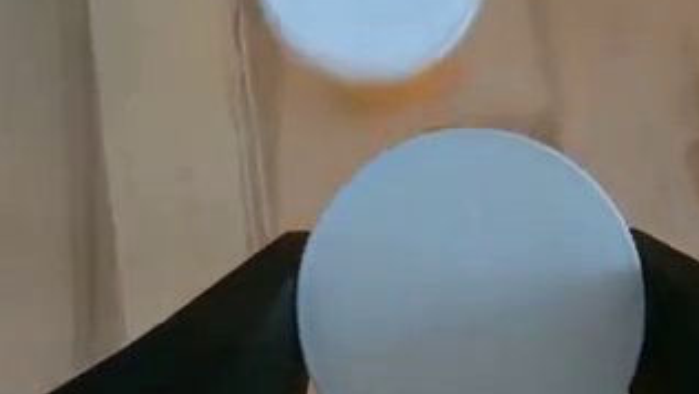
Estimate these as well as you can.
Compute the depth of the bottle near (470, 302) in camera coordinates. Roughly 9.0 cm from the viewpoint.
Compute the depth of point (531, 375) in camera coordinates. Roughly 8.9 cm from the viewpoint.
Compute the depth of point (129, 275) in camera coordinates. Roughly 20.5 cm from the viewpoint.
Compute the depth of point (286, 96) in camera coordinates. Roughly 20.2 cm from the viewpoint.
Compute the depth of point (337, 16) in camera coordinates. Roughly 13.3 cm from the viewpoint.
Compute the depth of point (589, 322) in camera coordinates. Roughly 8.9 cm from the viewpoint.
